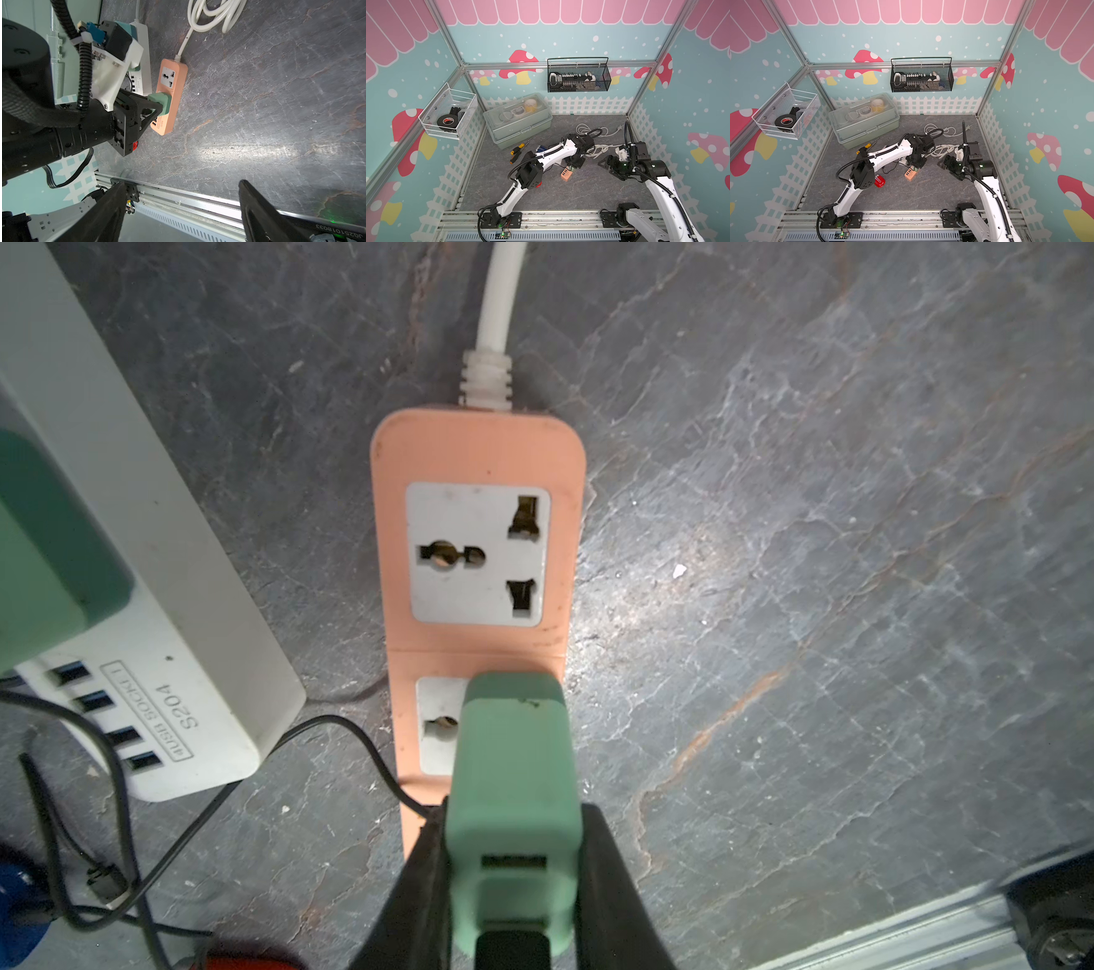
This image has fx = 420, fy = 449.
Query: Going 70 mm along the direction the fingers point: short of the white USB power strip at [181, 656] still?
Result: No.
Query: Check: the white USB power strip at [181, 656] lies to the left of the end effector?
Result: Yes.
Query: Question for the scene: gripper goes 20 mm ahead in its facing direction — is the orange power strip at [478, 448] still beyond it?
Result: Yes.
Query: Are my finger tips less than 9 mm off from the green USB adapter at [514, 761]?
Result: No.
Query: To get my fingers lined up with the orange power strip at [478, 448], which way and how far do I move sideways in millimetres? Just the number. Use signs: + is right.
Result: -8
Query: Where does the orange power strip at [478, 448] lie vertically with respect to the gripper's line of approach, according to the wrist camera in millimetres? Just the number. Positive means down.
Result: -75
